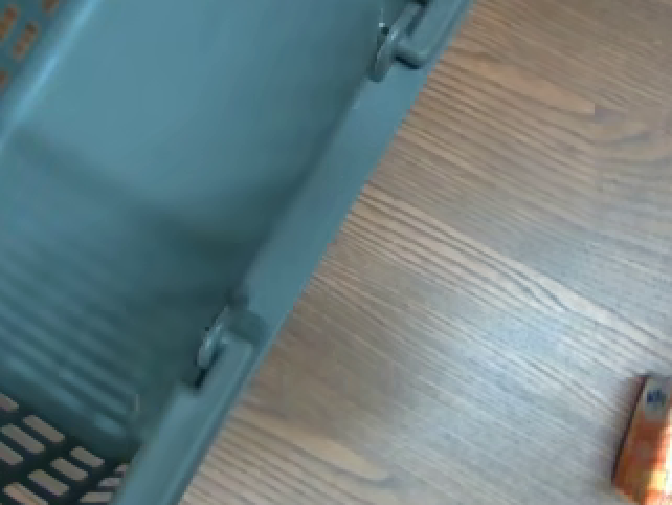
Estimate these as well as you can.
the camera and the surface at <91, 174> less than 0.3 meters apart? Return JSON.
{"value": false}
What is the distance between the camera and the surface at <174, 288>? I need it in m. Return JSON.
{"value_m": 0.450}
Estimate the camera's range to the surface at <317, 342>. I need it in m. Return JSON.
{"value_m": 0.456}
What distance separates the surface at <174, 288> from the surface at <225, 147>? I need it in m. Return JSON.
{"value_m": 0.099}
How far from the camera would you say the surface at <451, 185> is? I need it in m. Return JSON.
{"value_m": 0.462}
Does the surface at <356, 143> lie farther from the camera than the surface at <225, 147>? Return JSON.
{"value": false}
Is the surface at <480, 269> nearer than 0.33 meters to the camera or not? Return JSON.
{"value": false}
